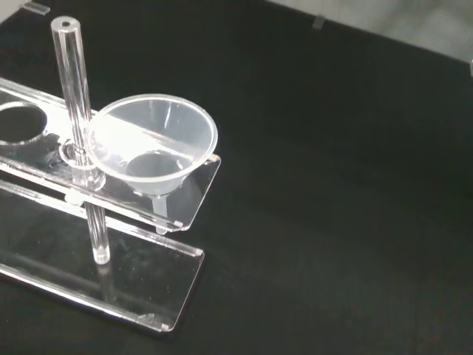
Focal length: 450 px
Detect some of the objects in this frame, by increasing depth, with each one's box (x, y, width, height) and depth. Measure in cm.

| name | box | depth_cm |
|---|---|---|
| clear plastic rod | [51, 16, 59, 249] | 27.0 |
| clear plastic funnel | [86, 94, 131, 102] | 35.6 |
| clear acrylic rack | [0, 16, 220, 316] | 45.8 |
| clear tape piece | [313, 14, 13, 16] | 84.9 |

